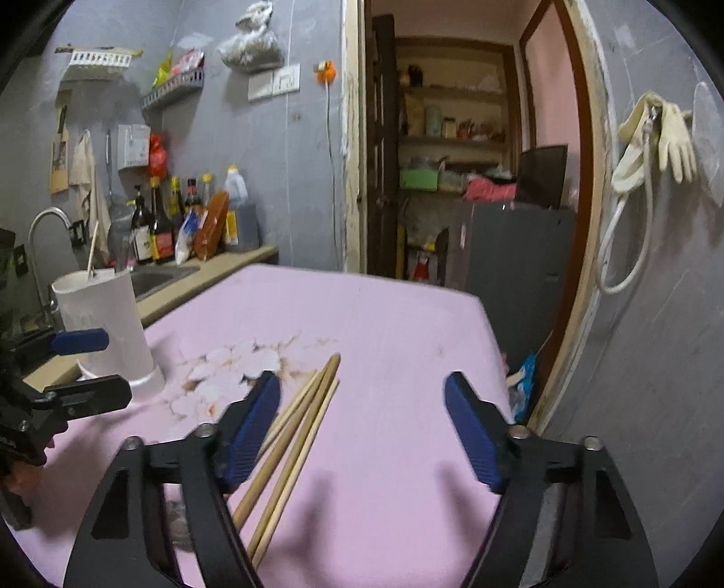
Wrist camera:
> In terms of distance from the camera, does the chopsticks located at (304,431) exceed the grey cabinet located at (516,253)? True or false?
false
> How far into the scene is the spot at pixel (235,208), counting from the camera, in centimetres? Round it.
68 centimetres
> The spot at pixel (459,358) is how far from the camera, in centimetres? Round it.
29 centimetres
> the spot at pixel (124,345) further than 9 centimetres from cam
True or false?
true
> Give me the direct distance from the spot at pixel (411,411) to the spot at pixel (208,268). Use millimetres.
597 millimetres
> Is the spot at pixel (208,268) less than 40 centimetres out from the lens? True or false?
false
